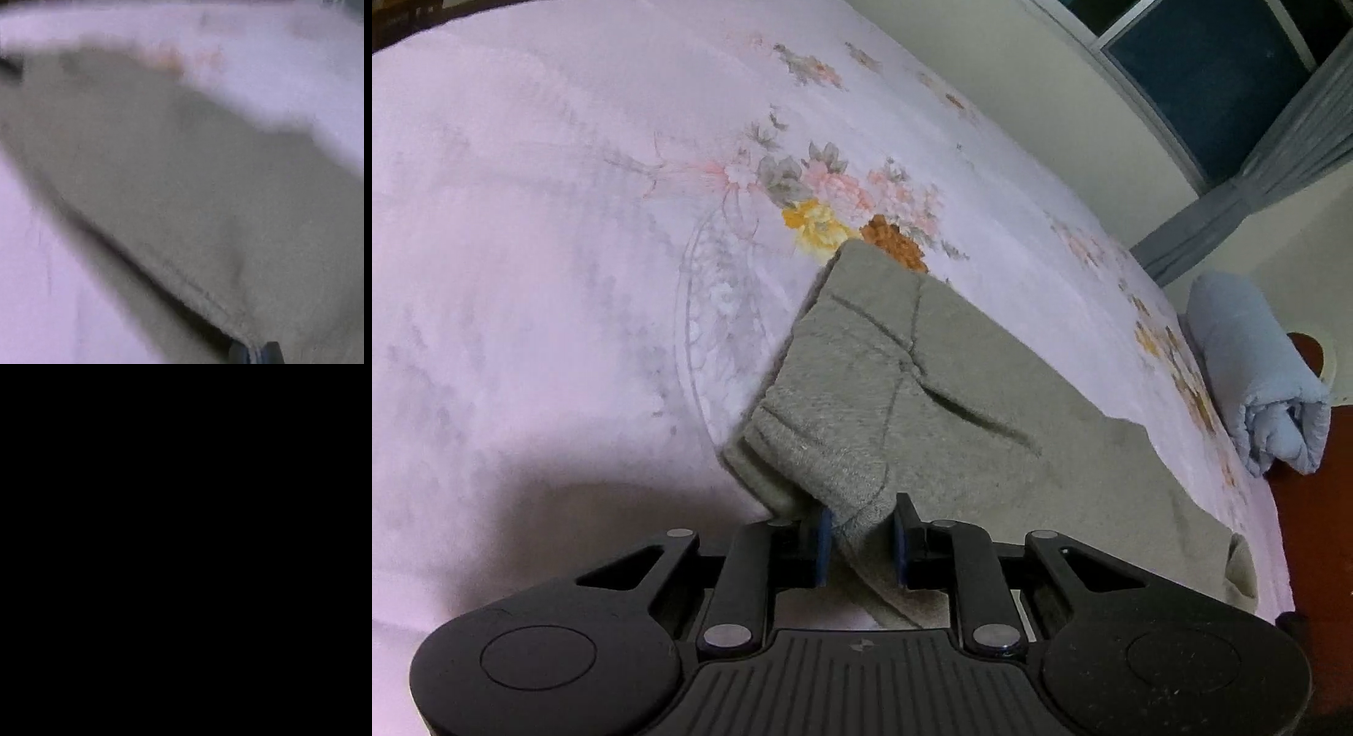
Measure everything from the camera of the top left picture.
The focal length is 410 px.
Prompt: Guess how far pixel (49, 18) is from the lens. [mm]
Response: 704 millimetres

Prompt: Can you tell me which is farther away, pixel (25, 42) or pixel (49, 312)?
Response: pixel (25, 42)

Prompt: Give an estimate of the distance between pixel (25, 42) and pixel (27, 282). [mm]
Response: 487 millimetres

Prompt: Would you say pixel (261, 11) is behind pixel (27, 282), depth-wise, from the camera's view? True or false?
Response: true

